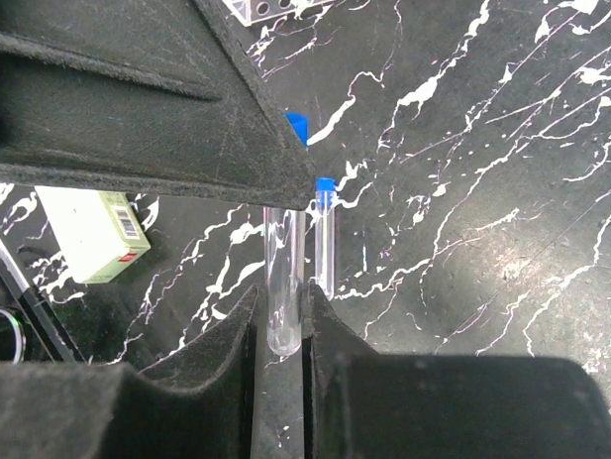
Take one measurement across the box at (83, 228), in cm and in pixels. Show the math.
Real span ≈ 6.3 cm
Opposite edges: (57, 240), (130, 209)
Span in the image = √((130 − 57)² + (240 − 209)²) = 79 px
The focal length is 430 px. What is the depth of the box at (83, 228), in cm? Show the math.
Distance = focal length × real span / span in the image = 430 × 6.3 / 79 = 34.3 cm
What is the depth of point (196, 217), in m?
0.345
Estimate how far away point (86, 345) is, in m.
0.375
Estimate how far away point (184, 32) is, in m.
0.090
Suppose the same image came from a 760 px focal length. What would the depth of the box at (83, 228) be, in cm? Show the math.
Distance = focal length × real span / span in the image = 760 × 6.3 / 79 = 60.6 cm
